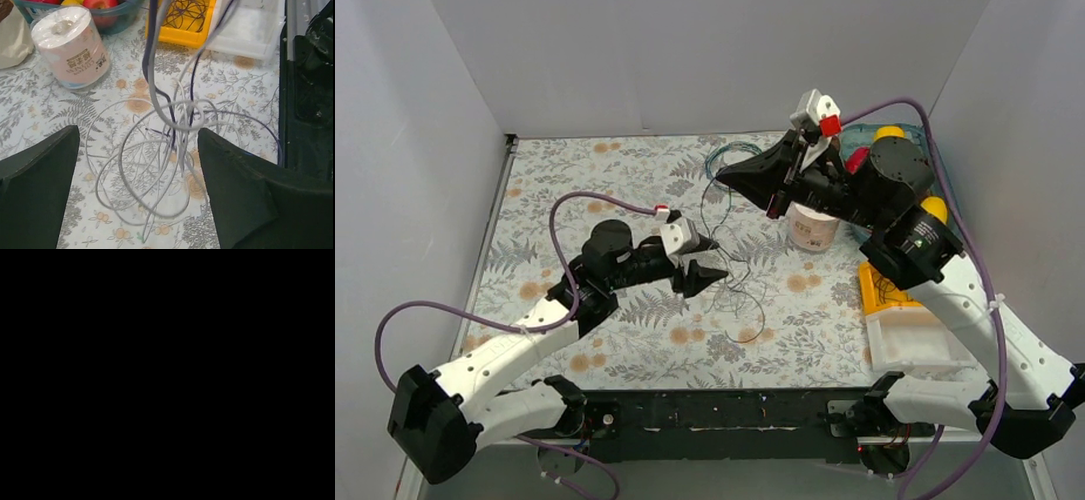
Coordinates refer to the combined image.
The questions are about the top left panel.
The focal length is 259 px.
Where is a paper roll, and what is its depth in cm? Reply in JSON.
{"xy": [69, 47], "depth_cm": 40.7}
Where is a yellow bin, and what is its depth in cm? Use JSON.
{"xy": [188, 39], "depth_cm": 49.4}
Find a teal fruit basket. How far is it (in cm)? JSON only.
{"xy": [127, 14], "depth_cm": 53.3}
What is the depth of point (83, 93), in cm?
48.6
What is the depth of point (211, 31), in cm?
47.7
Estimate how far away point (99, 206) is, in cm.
37.0
